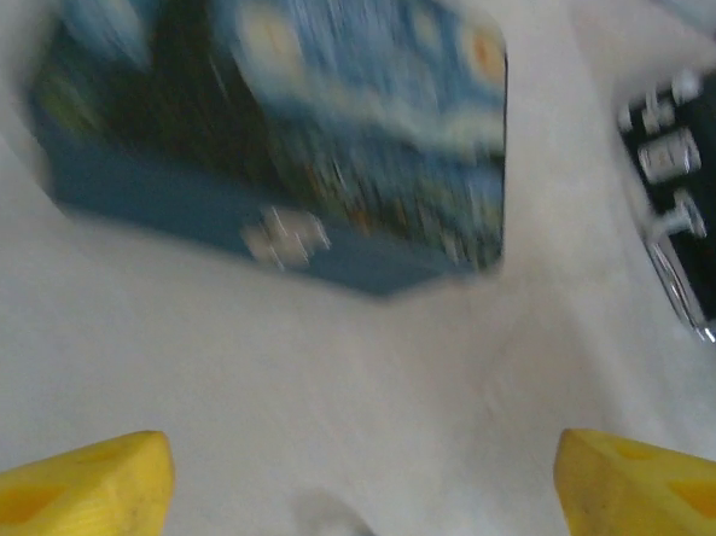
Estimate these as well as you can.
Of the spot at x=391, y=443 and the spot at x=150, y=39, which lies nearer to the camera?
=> spot at x=150, y=39
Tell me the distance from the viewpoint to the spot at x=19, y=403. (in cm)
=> 16.7
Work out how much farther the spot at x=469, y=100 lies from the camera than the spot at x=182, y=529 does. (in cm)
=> 2.8
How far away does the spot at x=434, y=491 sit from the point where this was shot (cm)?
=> 24.0
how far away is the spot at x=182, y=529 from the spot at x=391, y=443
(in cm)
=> 10.2
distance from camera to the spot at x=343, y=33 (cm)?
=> 18.3
